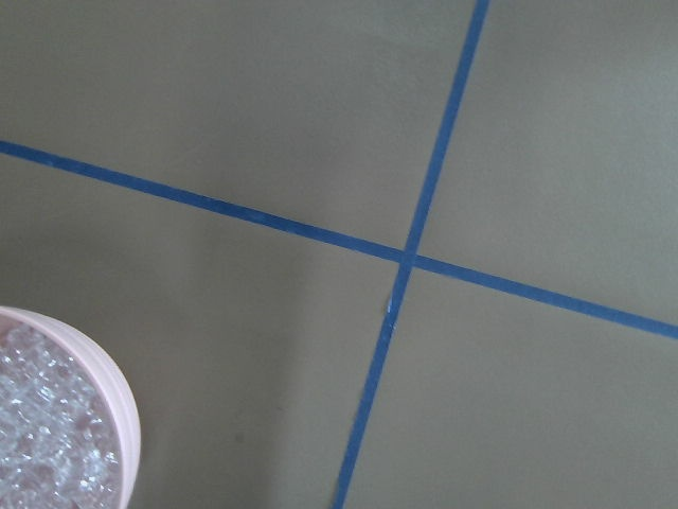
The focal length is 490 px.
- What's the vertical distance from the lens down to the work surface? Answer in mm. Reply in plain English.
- The camera is at 381 millimetres.
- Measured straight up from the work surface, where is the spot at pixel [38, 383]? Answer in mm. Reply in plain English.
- It's 47 millimetres up.
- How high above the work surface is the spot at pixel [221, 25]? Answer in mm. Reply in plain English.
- Its height is 0 millimetres.
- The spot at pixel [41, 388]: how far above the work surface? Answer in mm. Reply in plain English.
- Its height is 48 millimetres.
